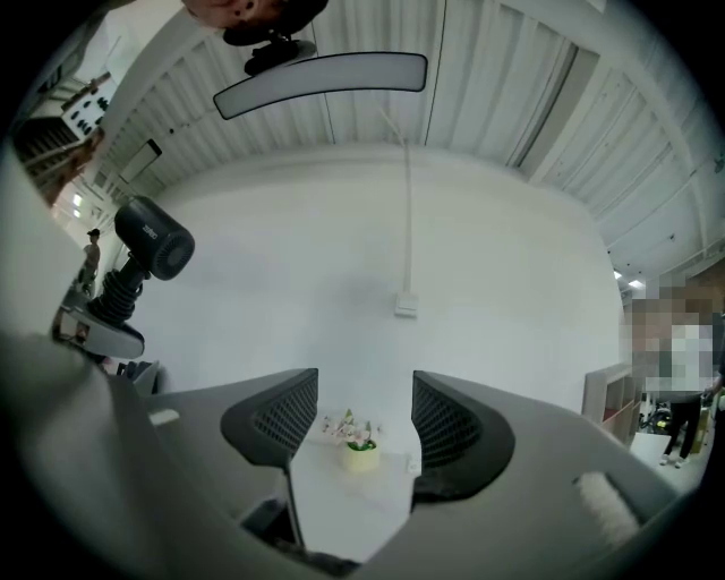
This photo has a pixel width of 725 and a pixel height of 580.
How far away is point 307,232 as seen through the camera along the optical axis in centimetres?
83.3

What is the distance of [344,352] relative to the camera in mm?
631

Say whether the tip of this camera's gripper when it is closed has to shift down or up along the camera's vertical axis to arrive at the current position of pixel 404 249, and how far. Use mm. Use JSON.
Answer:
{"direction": "up", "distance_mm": 224}

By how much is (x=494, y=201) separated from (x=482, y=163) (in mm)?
456

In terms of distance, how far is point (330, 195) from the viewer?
0.919 m

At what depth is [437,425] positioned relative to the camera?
0.075 meters

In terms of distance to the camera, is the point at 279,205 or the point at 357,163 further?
the point at 357,163

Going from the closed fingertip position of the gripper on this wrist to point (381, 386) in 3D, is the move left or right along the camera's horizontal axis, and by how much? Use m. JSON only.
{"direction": "right", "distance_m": 0.064}

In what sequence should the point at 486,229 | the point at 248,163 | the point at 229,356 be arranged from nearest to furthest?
the point at 229,356 < the point at 486,229 < the point at 248,163

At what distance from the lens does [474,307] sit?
2.177ft

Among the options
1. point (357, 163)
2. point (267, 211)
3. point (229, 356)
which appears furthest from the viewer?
point (357, 163)

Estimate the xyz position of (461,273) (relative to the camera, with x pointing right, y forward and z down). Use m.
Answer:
(0.436, 0.719, -0.059)

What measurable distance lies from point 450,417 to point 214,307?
105.7cm

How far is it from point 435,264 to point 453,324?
275mm

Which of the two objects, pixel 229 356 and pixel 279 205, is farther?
pixel 279 205

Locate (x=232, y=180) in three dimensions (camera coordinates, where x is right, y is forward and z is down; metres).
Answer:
(-1.130, 1.097, -0.901)

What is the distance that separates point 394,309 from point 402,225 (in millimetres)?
426

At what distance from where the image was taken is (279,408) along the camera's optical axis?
6.6cm

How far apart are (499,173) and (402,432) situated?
5.702 ft

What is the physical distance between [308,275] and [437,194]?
85.4 cm

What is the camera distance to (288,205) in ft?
2.999

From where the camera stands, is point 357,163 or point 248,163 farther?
point 248,163

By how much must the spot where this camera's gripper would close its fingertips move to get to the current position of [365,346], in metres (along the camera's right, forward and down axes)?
(0.005, 0.530, 0.176)

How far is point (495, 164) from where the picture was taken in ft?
3.356

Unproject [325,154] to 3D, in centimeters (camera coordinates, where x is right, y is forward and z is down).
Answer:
(-30.4, 109.1, -100.2)

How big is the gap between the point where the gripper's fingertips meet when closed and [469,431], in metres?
0.074

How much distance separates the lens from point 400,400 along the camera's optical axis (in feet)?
1.840
